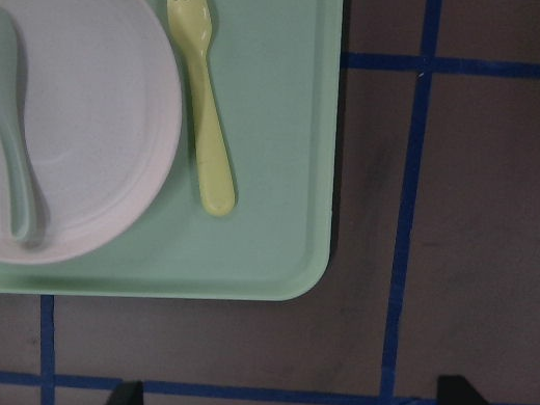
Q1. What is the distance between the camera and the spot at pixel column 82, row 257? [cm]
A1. 32.2 cm

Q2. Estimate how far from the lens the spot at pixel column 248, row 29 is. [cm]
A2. 30.4 cm

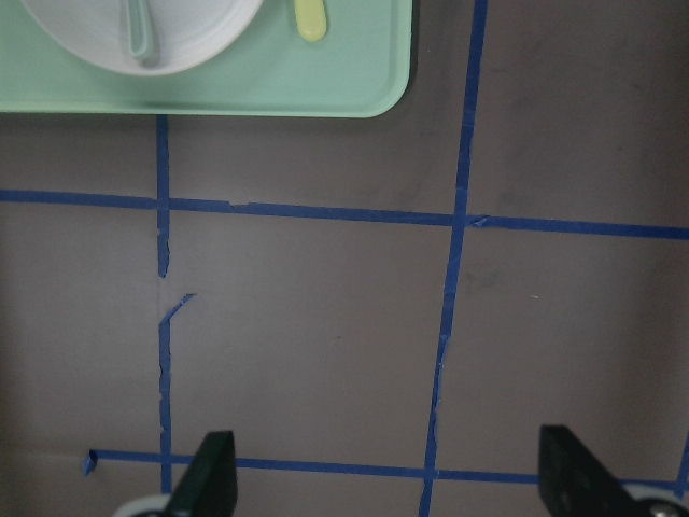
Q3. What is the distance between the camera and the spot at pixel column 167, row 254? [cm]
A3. 42.0 cm

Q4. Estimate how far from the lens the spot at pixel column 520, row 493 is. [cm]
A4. 47.1 cm

